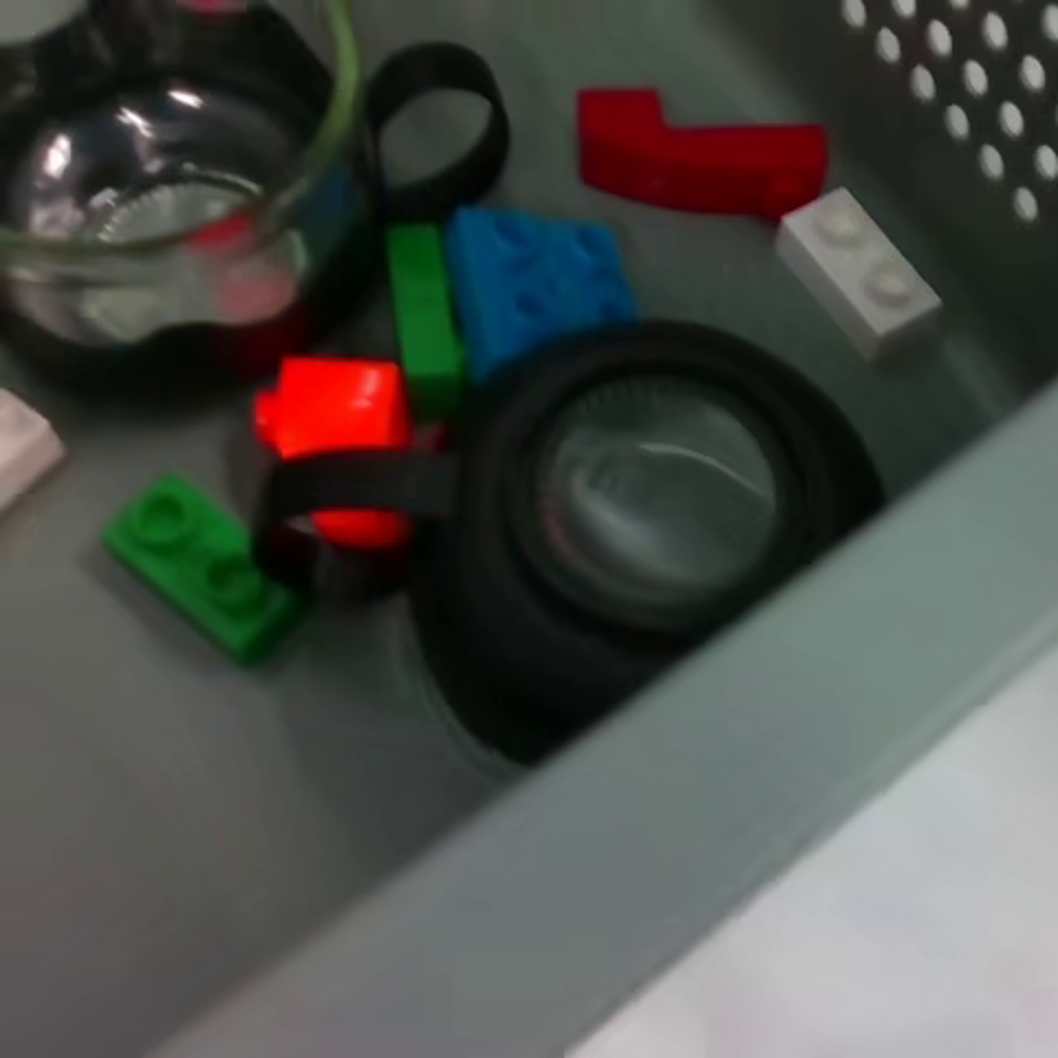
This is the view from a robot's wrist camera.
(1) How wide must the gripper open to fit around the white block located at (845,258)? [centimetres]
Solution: About 1.7 centimetres.
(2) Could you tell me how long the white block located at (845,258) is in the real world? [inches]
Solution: Roughly 1.3 inches at its longest.
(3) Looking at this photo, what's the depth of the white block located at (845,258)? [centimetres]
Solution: 26.2 centimetres.
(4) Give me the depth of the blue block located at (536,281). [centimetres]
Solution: It's 24.6 centimetres away.
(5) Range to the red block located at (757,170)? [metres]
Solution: Roughly 0.267 metres.
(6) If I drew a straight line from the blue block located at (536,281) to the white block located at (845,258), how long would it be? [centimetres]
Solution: ~6.1 centimetres
